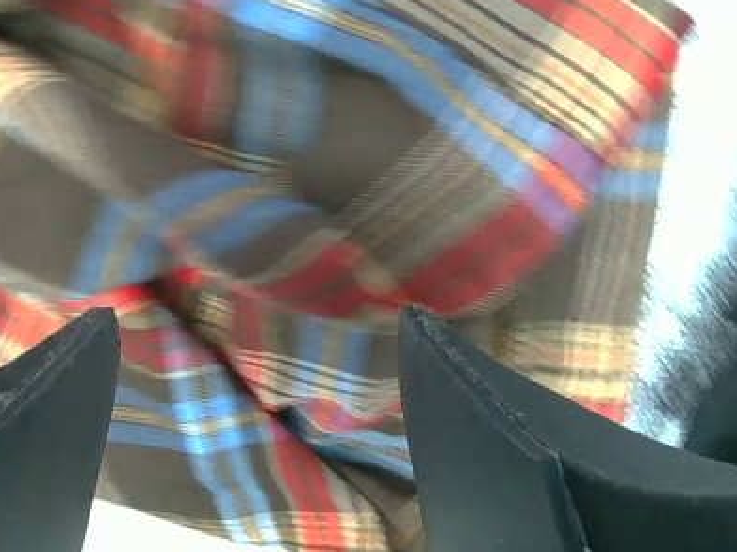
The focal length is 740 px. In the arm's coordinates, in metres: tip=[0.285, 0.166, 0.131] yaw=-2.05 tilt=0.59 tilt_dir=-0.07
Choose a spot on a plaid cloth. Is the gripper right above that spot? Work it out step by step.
Plaid cloth: pixel (259, 104)
Where the gripper would land: (282, 281)
Offset right in the picture ≈ -0.019 m
Offset up in the picture ≈ 0.032 m
Picture right, in the arm's axes = (cos(yaw), sin(yaw)) = (cos(-2.05), sin(-2.05)) = (-0.461, -0.887)
Picture up, in the arm's axes = (-sin(yaw), cos(yaw)) = (0.887, -0.461)
Move = offset right × picture right + offset up × picture up = -0.019 × (-0.461, -0.887) + 0.032 × (0.887, -0.461) = (0.037, 0.002) m
Target = tip + move = (0.285, 0.166) + (0.037, 0.002) = (0.322, 0.168) m
Distance to move = √(0.037² + 0.002²) = 0.037 m
Lined up (within 0.02 m)? 0.037 ≥ 0.02, so no
